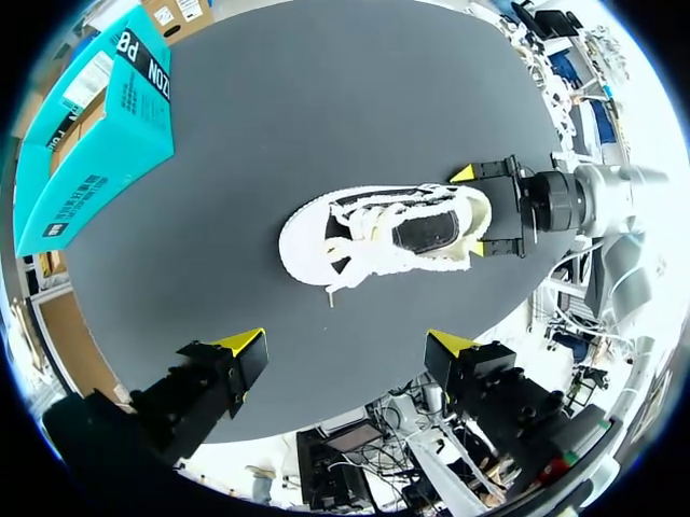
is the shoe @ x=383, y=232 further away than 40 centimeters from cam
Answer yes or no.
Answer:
No
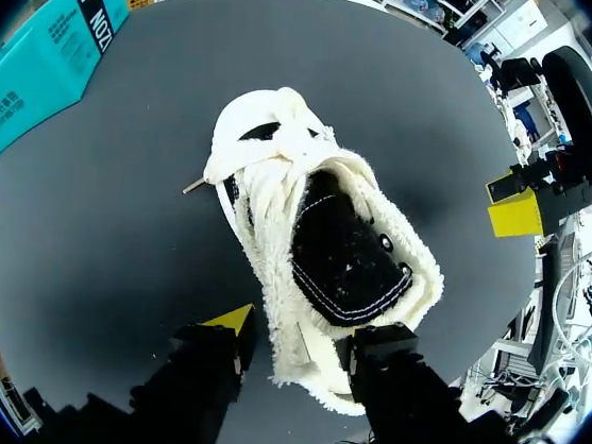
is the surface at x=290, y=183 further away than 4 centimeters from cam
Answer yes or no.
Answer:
Yes
